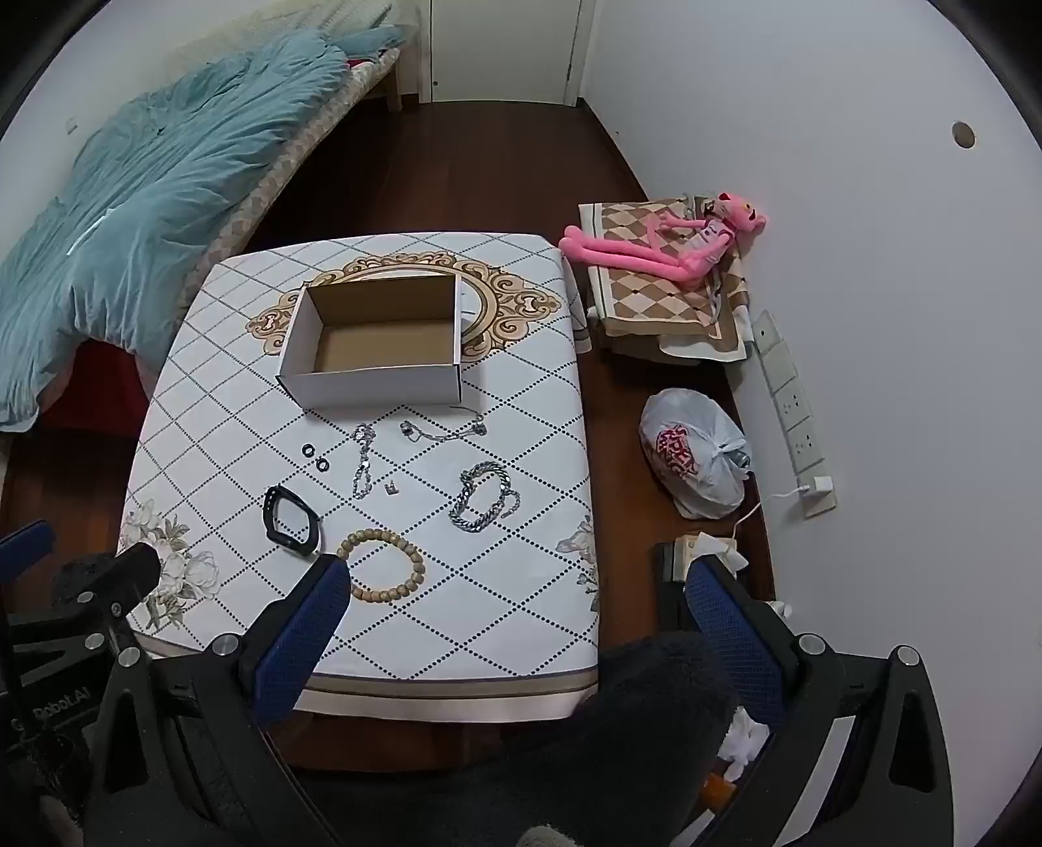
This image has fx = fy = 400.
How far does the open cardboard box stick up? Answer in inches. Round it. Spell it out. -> three inches
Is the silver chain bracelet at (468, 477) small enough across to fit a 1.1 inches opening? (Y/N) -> N
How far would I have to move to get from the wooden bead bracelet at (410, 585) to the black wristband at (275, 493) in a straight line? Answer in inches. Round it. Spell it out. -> seven inches
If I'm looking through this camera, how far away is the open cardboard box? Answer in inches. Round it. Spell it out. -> seventeen inches
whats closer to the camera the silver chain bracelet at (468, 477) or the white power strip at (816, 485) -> the silver chain bracelet
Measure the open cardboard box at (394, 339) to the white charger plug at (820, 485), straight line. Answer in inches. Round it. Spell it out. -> twenty-eight inches
